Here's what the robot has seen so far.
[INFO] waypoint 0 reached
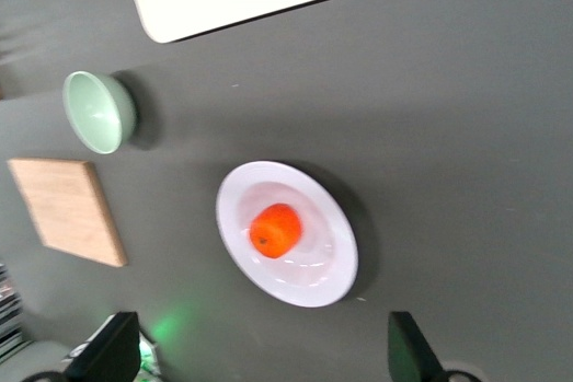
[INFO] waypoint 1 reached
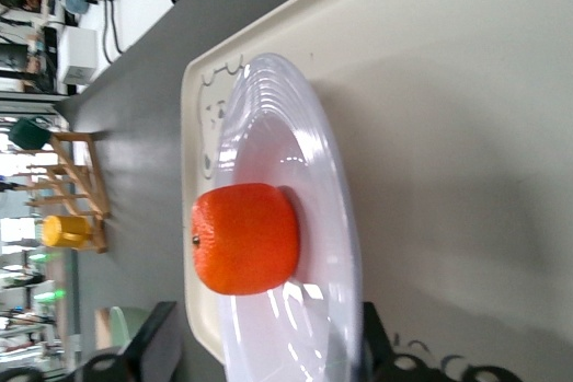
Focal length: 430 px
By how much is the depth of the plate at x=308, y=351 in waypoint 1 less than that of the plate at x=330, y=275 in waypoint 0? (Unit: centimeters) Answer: 32.9
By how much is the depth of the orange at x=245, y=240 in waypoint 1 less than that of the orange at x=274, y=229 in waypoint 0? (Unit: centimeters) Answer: 32.4
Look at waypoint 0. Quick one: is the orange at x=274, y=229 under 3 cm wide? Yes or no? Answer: No.
